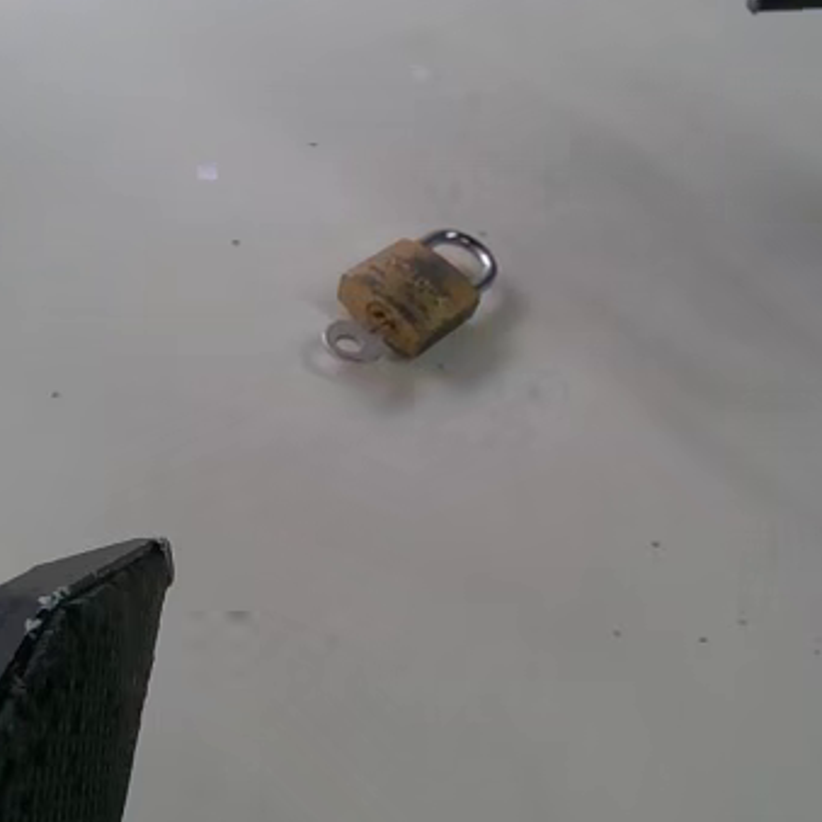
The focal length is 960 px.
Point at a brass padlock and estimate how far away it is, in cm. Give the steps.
Position in the image: (406, 299)
Edge pixels: (380, 251), (434, 343)
Apparent size = sqrt((434 - 380)^2 + (343 - 251)^2) = 107 px
Real size ≈ 2.5 cm
Distance from the camera = focal length * real size / apparent size = 960 * 2.5 / 107 = 22.4 cm
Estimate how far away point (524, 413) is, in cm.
21.4
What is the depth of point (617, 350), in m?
0.235
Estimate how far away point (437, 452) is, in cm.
20.0
